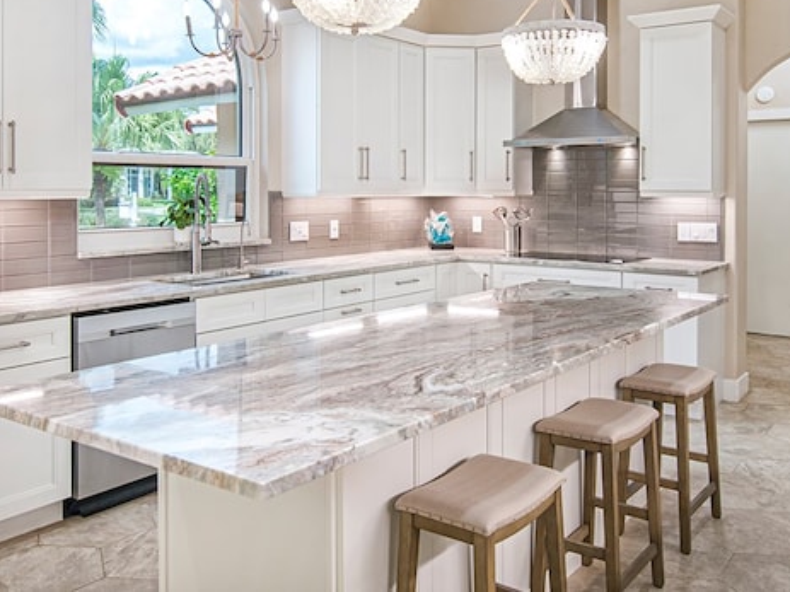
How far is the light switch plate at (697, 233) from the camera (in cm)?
528.9
